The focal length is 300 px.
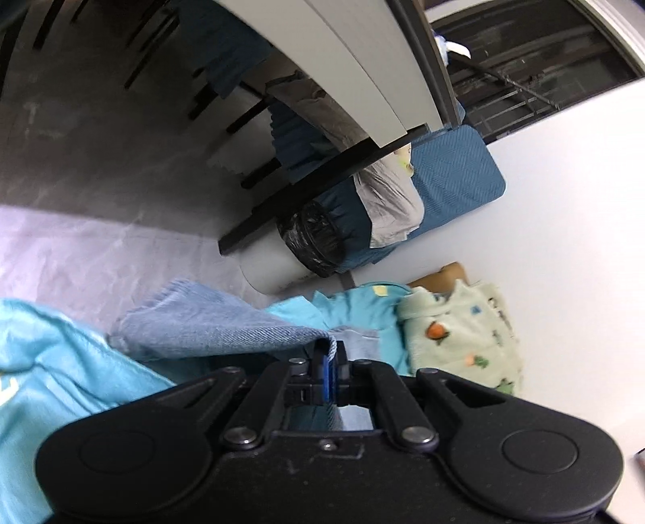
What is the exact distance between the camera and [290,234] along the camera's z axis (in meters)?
0.790

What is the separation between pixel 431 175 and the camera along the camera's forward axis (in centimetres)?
107.8

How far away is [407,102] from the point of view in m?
0.450

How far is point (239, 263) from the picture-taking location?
88.7 cm

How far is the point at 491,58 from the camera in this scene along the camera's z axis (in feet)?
3.359

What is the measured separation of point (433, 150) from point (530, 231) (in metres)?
0.505

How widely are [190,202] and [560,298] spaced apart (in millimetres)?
1374

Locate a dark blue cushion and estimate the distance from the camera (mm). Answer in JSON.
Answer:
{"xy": [456, 181], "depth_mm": 1054}

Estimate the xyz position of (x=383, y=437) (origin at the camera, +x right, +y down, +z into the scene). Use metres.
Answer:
(0.012, 0.036, 0.061)

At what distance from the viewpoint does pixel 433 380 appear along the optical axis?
8.8 cm

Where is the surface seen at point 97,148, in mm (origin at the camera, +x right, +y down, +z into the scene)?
(-621, -348, 572)

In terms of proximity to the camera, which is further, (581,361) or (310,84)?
(581,361)

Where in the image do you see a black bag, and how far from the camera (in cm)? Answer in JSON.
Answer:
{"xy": [311, 238], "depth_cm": 85.8}

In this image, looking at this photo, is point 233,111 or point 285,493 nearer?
point 285,493

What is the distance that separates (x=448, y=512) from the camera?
0.121 feet

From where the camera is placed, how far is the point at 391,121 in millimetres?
504

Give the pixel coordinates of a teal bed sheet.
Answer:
(61, 363)

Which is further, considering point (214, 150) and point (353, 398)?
point (214, 150)

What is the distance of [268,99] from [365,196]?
0.526 meters

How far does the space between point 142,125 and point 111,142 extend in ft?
0.483

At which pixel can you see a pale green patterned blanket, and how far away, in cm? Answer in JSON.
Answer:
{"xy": [464, 335], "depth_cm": 71.3}
